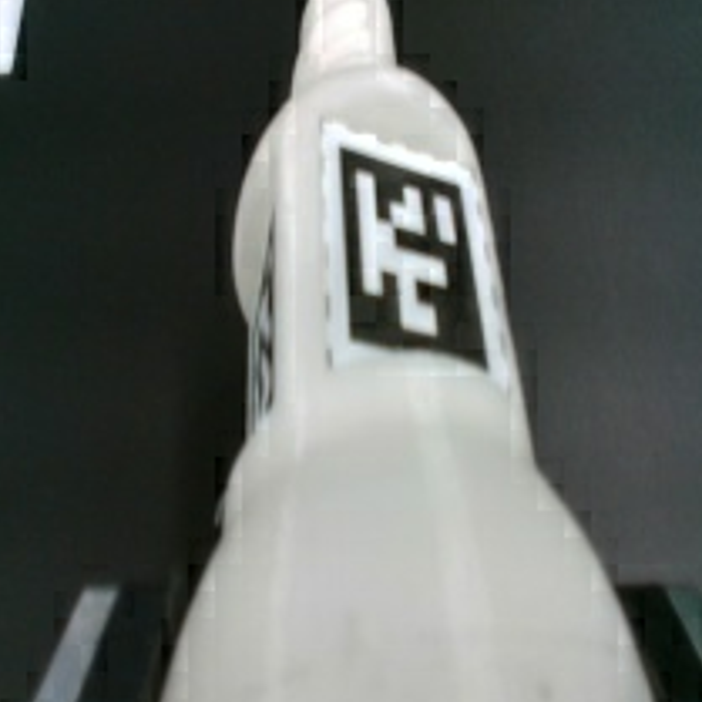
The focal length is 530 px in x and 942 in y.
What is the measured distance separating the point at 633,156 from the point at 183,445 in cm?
11.4

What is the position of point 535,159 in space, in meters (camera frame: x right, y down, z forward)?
(0.046, -0.027, 0.131)

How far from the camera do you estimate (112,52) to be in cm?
14.0

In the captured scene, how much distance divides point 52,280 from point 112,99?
0.031m

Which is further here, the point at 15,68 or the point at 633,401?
the point at 15,68

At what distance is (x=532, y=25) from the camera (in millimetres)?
143

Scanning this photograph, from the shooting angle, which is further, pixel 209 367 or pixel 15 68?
pixel 15 68

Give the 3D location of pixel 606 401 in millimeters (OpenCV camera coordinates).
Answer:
(55, 6, 114)

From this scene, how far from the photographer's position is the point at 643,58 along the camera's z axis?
14.0cm

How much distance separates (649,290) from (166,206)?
11.3cm

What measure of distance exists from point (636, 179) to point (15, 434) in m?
0.145

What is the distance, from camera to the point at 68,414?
113 millimetres

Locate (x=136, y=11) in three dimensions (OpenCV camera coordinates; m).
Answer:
(-0.058, -0.052, 0.144)

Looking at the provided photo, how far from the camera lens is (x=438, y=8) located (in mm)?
144

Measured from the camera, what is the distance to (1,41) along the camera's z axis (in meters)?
0.140

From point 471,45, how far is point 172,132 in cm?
7.8

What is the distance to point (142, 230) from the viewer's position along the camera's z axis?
0.125 meters

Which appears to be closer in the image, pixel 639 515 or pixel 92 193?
pixel 639 515

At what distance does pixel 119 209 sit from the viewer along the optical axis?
0.415 ft

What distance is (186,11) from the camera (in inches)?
5.67

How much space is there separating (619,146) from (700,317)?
0.030m
